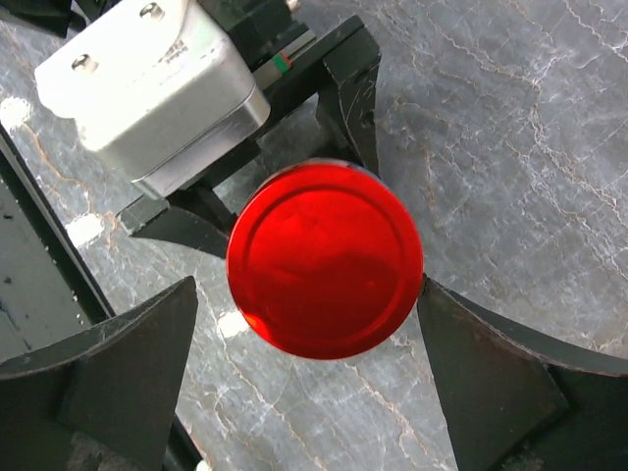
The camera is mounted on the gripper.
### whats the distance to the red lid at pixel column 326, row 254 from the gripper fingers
Roughly 1.3 inches.

